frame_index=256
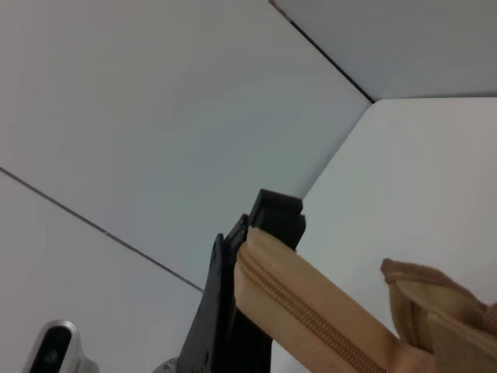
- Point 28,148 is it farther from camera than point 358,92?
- no
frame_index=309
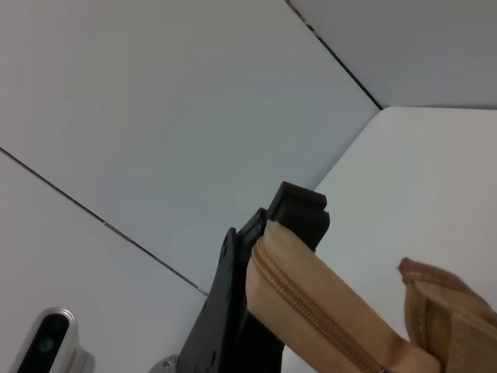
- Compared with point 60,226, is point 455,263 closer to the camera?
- yes
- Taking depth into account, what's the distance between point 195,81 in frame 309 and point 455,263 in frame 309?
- roughly 41.0 centimetres
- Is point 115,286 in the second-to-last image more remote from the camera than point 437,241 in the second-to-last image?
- yes
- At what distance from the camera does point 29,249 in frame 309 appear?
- roughly 64.3 centimetres
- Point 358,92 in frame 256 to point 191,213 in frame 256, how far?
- roughly 32.2 centimetres
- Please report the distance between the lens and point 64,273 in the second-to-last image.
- roughly 66.7 centimetres
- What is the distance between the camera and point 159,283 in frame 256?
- roughly 71.7 centimetres
